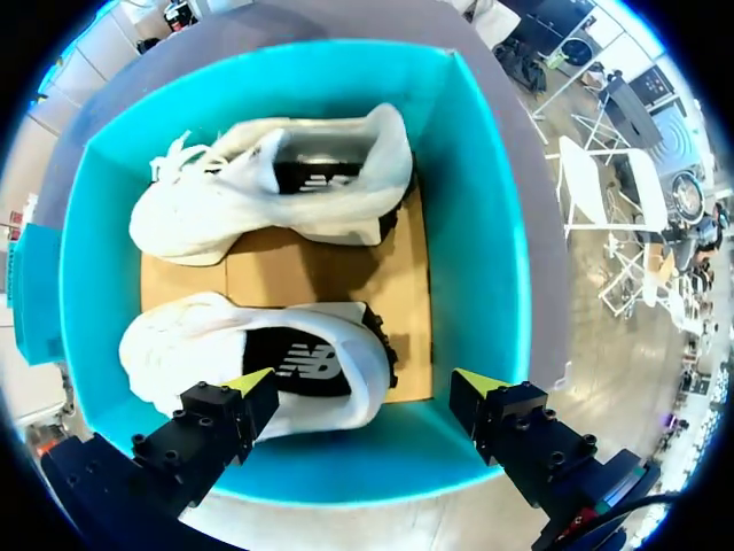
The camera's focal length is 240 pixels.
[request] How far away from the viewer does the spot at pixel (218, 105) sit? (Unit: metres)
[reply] 0.139 m
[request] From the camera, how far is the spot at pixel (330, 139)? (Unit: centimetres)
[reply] 16.4 cm
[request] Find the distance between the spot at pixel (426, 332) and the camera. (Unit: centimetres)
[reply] 23.5 cm
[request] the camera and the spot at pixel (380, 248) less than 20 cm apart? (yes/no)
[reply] no
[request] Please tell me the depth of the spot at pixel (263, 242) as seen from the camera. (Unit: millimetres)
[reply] 228 mm
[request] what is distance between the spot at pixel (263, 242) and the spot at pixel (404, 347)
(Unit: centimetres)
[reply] 17.6 cm
